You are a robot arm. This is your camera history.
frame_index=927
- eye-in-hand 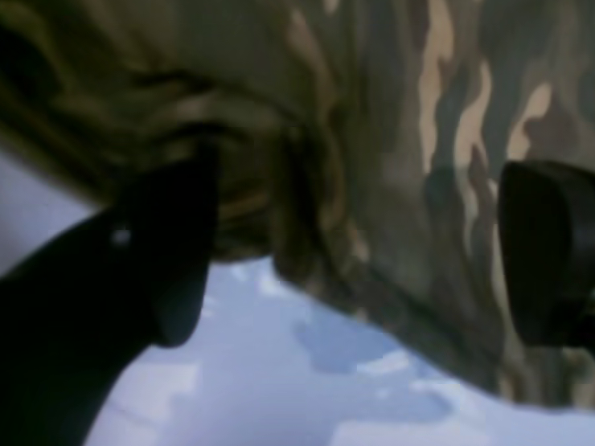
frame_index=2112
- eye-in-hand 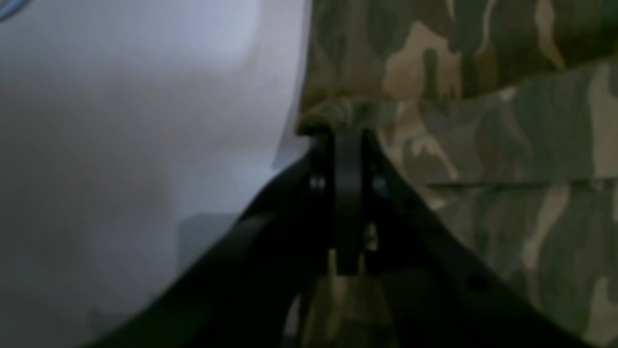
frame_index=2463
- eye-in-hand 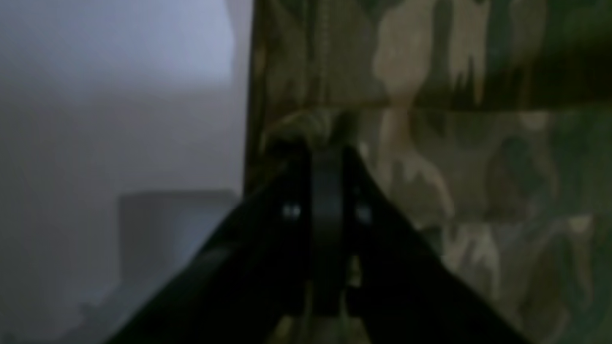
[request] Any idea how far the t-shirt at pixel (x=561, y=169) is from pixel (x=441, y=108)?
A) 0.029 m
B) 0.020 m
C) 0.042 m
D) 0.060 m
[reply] C
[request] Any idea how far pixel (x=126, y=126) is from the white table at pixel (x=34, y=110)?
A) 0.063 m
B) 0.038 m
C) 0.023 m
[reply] B
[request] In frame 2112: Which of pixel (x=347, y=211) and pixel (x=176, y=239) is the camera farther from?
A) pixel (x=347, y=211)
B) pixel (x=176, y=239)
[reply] B
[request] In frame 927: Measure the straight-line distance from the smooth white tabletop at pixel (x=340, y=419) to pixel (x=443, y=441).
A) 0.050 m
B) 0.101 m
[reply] A
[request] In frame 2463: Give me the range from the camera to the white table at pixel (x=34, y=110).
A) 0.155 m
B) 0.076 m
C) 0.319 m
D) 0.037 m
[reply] A
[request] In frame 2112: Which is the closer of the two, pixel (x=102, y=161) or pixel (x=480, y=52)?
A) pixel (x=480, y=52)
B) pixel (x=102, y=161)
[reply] A
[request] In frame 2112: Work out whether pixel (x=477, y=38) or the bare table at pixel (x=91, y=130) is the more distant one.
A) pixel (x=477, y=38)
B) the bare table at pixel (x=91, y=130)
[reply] B
